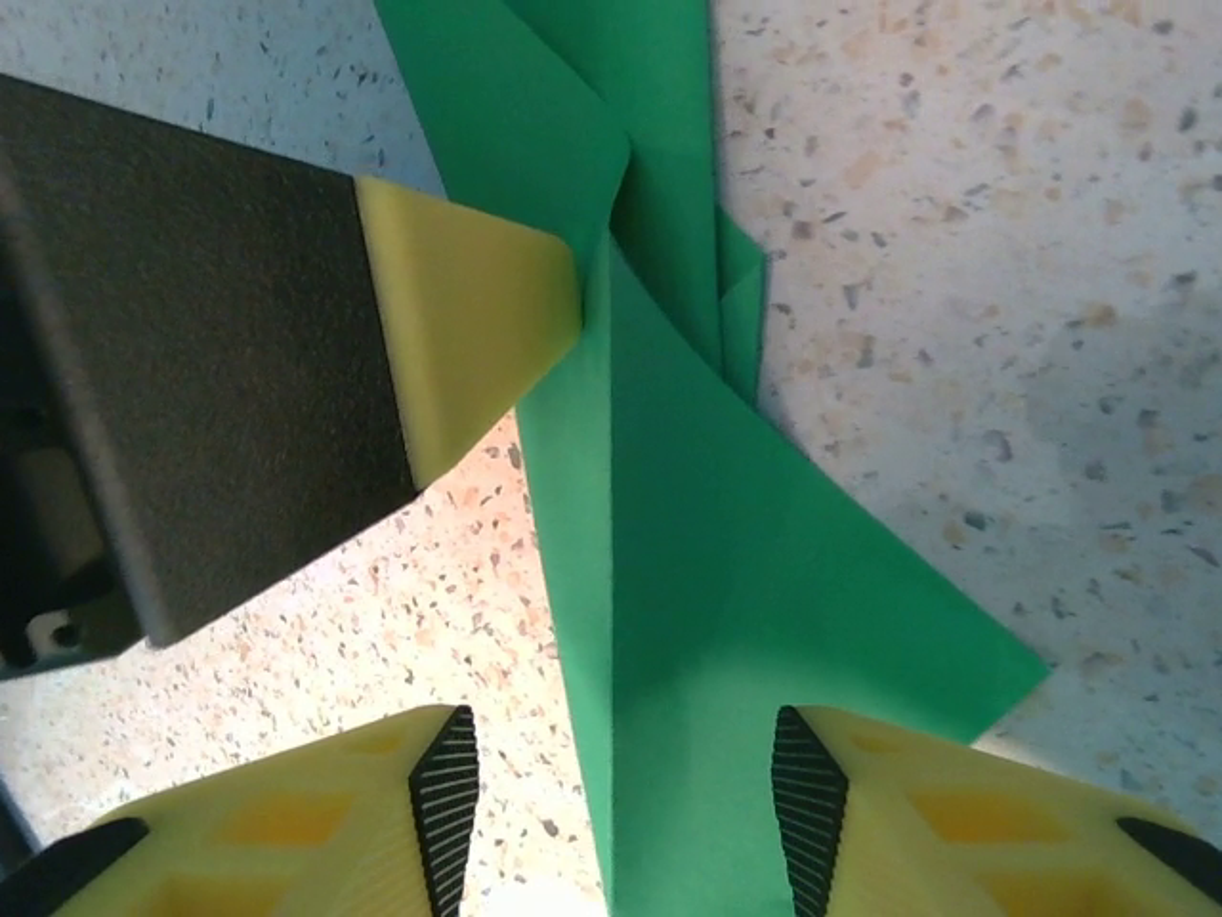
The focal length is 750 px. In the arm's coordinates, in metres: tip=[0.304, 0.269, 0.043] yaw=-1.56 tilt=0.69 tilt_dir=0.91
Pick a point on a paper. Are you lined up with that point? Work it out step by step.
Paper: at (707, 574)
Going straight down, the gripper lands at: (735, 669)
Gap right in the picture ≈ -0.004 m
Gap up in the picture ≈ 0.016 m
Picture right, in the arm's axes = (cos(yaw), sin(yaw)) = (cos(-1.56), sin(-1.56)) = (0.011, -1.000)
Picture up, in the arm's axes = (-sin(yaw), cos(yaw)) = (1.000, 0.011)
Move = gap right · picture right + gap up · picture up = -0.004 · (0.011, -1.000) + 0.016 · (1.000, 0.011) = (0.016, 0.004) m
Target = tip + move = (0.304, 0.269) + (0.016, 0.004) = (0.320, 0.273) m
Distance to move = √(0.016² + 0.004²) = 0.016 m
Lined up (within 0.02 m)? 0.016 < 0.02, so yes
